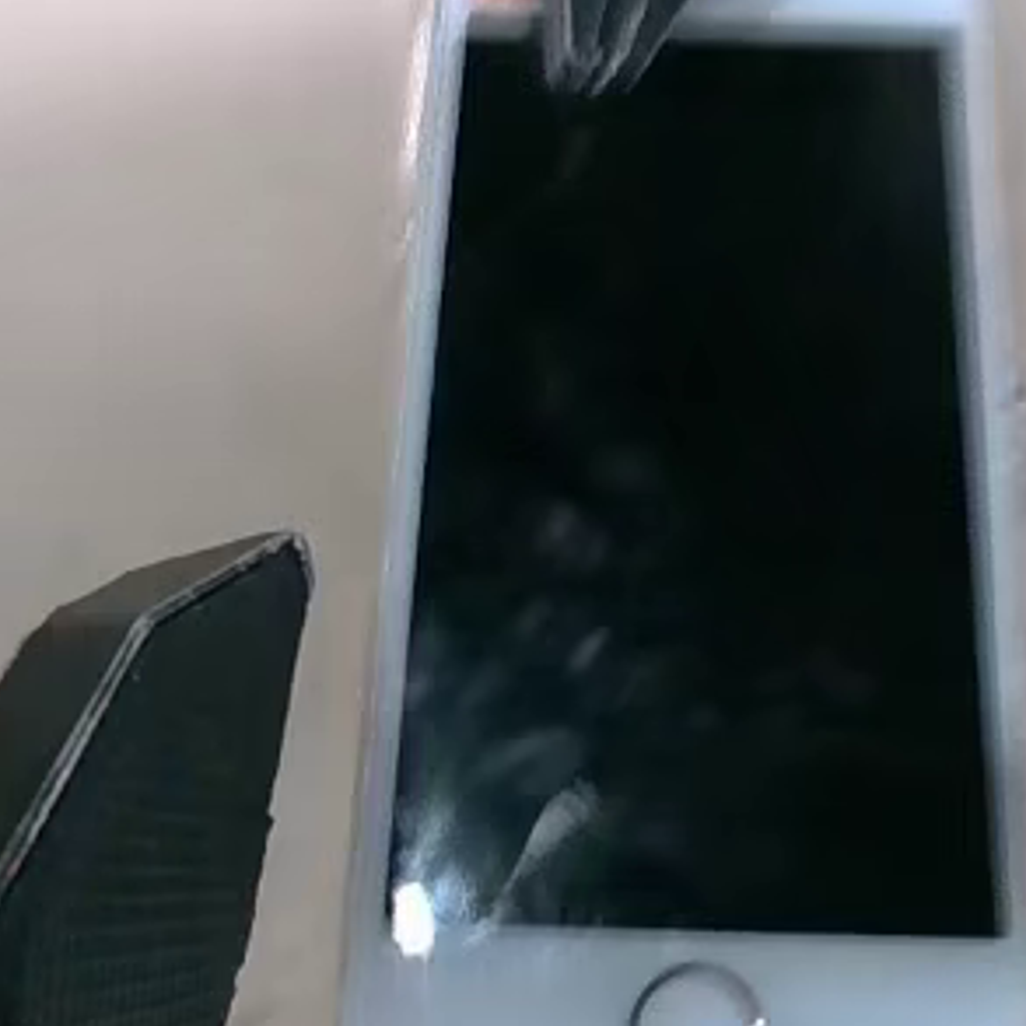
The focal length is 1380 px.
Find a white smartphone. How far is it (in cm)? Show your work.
Pixel: (695, 887)
Endpoints: (390, 527), (1013, 527)
Apparent size = 1013 - 390 = 623 px
Real size ≈ 5.1 cm
Distance from the camera = focal length * real size / apparent size = 1380 * 5.1 / 623 = 11.3 cm
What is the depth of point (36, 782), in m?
0.065
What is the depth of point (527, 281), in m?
0.117
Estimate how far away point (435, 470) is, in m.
0.113
